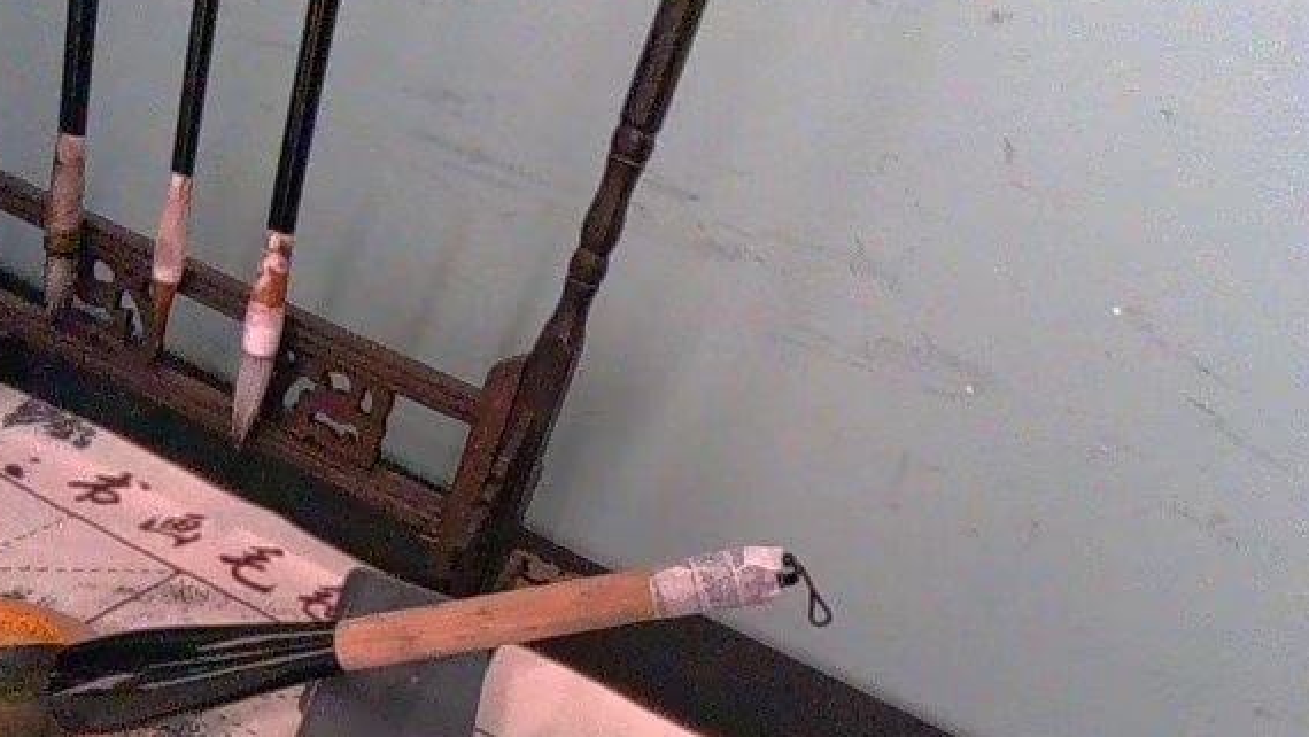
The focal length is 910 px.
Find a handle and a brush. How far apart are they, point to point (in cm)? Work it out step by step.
Handle: pixel (747, 575), depth ≈ 22.1 cm
Brush: pixel (267, 292), depth ≈ 30.6 cm
Offset in the image plane ≈ 17.7 cm
Depth offset = 30.6 - 22.1 = 8.5 cm
Straight-line distance = √(offset in the image plane² + depth offset²) = √(17.7² + 8.5²) = 19.6 cm
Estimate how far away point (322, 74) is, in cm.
28.1
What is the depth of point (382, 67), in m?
0.408
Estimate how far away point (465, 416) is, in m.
0.319
